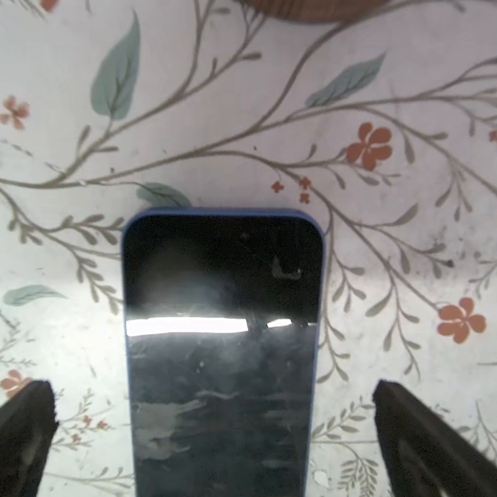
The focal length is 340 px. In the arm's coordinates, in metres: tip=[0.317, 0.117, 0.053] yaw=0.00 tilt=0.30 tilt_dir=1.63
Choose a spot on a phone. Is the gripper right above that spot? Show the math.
Phone: pixel (222, 359)
Spot straight below the gripper: (218, 342)
Offset right in the picture ~ 0.002 m
Offset up in the picture ~ -0.007 m
Picture right, in the arm's axes = (cos(yaw), sin(yaw)) = (cos(0.00), sin(0.00)) = (1.000, 0.000)
Picture up, in the arm's axes = (-sin(yaw), cos(yaw)) = (0.000, 1.000)
Move = offset right * picture right + offset up * picture up = 0.002 * (1.000, 0.000) + (-0.007) * (0.000, 1.000) = (0.002, -0.007) m
Goal = tip + move = (0.317, 0.117) + (0.002, -0.007) = (0.319, 0.110) m
Length of the move = sqrt(0.002**2 + (-0.007)**2) = 0.007 m
Lined up (within 0.02 m)? 0.007 < 0.02, so yes
